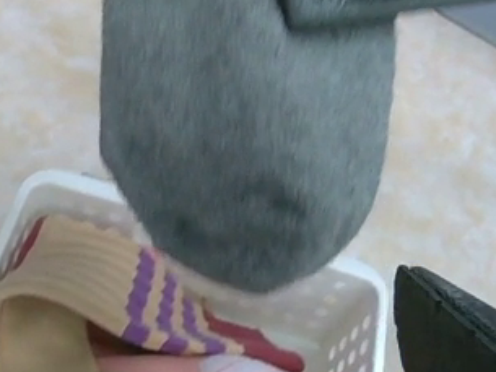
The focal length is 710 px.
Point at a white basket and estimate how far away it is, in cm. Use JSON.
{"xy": [322, 317], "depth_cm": 42.5}
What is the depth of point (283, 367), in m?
0.36
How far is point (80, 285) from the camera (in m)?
0.34
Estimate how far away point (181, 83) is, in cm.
14.8
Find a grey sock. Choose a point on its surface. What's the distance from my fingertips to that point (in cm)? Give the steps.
Where the fingertips would meet: at (188, 286), depth ≈ 14.9 cm
Grey sock: at (246, 104), depth ≈ 14.3 cm
Ahead = object depth − fingertip depth = 14.3 − 14.9 = -0.6 cm
Right of the fingertips ≈ 1.2 cm
Down from the fingertips ≈ -3.8 cm
Distance = √(ahead² + right² + down²) = √((-0.6)² + 1.2² + (-3.8)²) = 4.0 cm
